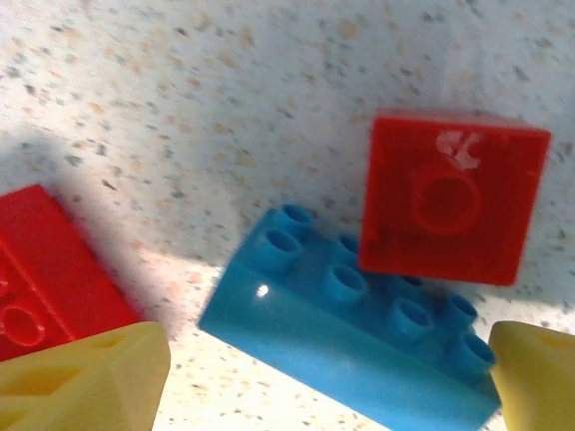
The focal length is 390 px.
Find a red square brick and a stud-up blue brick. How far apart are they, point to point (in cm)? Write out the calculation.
Red square brick: pixel (454, 197), depth ≈ 7.5 cm
Stud-up blue brick: pixel (349, 331), depth ≈ 7.8 cm
Offset in the image plane ≈ 3.3 cm
Depth offset = 7.8 - 7.5 = 0.3 cm
Straight-line distance = √(offset in the image plane² + depth offset²) = √(3.3² + 0.3²) = 3.3 cm
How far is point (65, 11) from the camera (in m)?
0.10
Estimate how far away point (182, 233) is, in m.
0.11
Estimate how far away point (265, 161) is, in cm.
10.2
